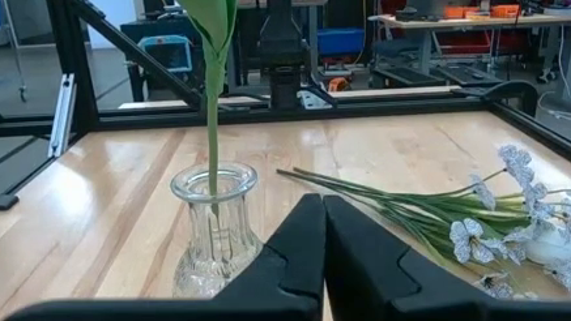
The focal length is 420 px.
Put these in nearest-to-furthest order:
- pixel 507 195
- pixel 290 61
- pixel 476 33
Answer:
1. pixel 507 195
2. pixel 290 61
3. pixel 476 33

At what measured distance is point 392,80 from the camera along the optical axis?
2.333 m

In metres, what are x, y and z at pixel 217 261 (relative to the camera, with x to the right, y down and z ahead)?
(-0.041, 0.061, 0.256)

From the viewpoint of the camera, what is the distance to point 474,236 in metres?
0.364

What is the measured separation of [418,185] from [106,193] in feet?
1.263

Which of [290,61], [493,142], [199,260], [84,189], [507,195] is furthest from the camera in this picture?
[290,61]

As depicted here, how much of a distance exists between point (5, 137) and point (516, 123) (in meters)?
0.889

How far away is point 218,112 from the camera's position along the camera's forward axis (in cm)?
74.4

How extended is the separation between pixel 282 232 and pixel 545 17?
3.308 meters

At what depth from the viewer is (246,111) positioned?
74.7 cm

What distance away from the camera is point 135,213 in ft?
1.573

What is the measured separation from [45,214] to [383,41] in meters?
3.382

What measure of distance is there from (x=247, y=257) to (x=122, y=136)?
0.539 meters

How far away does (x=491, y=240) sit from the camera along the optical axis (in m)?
0.359

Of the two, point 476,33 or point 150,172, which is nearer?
point 150,172

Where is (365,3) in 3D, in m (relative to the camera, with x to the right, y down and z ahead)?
(0.678, -1.340, 3.510)

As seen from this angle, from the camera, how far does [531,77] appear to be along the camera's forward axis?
3.491 metres

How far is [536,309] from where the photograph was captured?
0.035m

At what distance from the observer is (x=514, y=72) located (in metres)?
3.537

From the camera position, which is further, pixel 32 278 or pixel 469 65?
pixel 469 65

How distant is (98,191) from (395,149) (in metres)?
0.409

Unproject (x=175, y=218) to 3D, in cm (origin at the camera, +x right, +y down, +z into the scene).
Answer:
(-12.1, 6.4, 46.7)

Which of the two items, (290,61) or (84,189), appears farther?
(290,61)
